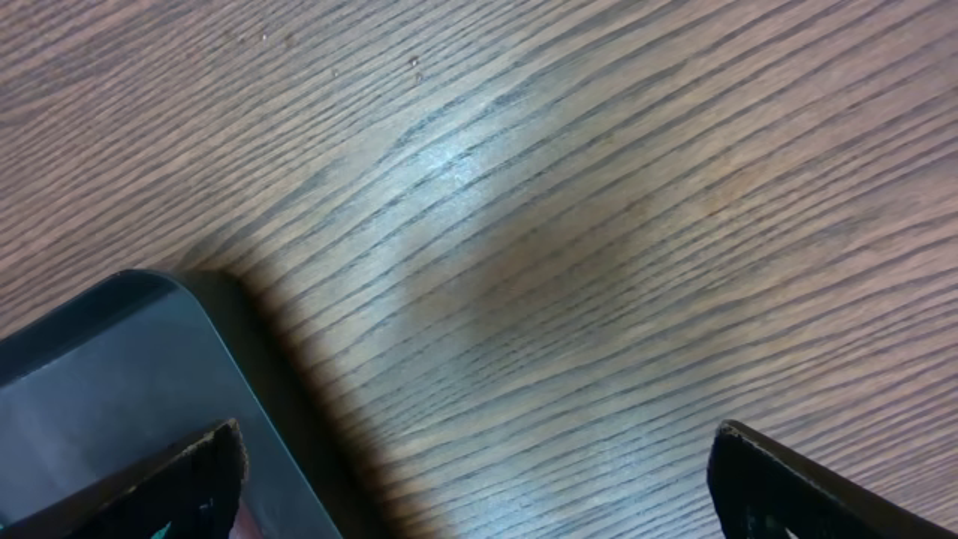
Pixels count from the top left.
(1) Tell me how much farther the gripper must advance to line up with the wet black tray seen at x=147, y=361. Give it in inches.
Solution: around 4.2 inches
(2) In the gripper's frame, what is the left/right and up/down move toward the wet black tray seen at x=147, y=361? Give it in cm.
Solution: 14.8 centimetres to the left and 5.7 centimetres down
